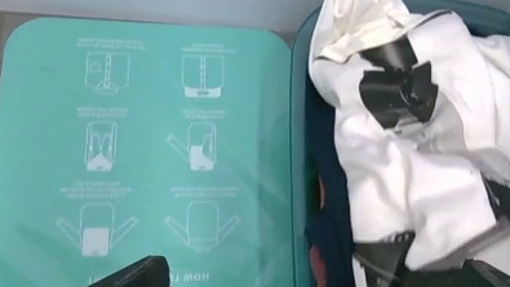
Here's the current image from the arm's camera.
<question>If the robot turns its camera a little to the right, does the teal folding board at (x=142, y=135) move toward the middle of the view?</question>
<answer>no</answer>
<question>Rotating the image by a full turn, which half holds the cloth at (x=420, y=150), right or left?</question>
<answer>right</answer>
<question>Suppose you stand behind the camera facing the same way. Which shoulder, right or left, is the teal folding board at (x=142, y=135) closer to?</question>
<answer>left</answer>
